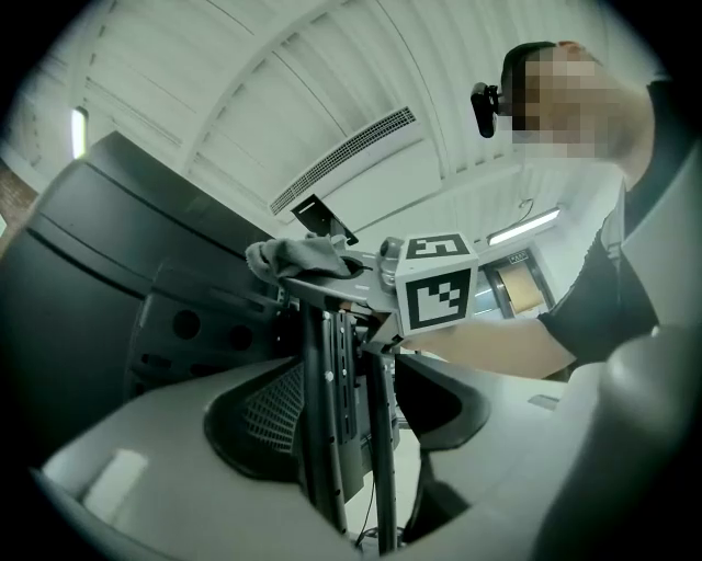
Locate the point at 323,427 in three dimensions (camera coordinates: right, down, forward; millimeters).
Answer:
(-37, 207, 180)

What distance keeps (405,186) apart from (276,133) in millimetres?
1153

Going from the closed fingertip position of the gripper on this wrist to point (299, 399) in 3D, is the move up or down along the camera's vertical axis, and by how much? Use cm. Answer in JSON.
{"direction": "down", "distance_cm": 2.2}

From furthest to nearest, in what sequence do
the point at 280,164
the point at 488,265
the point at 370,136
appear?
1. the point at 488,265
2. the point at 280,164
3. the point at 370,136

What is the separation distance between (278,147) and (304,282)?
1566mm

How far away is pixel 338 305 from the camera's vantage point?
6.29 inches

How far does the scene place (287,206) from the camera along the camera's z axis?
135.5cm

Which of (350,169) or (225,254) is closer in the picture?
(225,254)

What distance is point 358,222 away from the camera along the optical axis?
5.306 ft

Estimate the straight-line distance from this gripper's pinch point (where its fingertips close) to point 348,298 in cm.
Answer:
5.3

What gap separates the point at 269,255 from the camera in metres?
0.152

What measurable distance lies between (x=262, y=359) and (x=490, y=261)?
3.795 metres

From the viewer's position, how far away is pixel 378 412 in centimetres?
32.3

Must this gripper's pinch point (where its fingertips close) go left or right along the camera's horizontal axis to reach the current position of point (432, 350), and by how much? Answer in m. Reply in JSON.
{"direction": "right", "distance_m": 0.087}

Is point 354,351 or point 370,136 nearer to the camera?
point 354,351

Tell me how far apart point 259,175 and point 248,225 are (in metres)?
1.413

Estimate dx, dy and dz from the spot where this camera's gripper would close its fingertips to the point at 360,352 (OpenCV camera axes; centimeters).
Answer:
(1.8, 14.3, 30.3)

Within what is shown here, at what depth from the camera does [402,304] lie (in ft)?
0.410

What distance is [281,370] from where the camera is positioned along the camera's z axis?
2.82 inches

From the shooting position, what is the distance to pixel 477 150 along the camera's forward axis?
3.854 ft

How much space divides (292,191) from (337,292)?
56.23 inches

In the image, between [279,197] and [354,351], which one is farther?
[279,197]

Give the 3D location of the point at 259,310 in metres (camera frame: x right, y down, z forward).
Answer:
(-0.131, 0.048, 0.220)

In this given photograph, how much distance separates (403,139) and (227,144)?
143.0cm

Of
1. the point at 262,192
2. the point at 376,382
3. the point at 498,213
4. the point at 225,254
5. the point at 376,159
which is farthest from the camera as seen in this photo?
the point at 498,213

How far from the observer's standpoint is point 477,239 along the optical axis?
2.505 metres

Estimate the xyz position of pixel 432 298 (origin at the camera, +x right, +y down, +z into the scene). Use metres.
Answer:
(0.064, 0.016, 0.120)
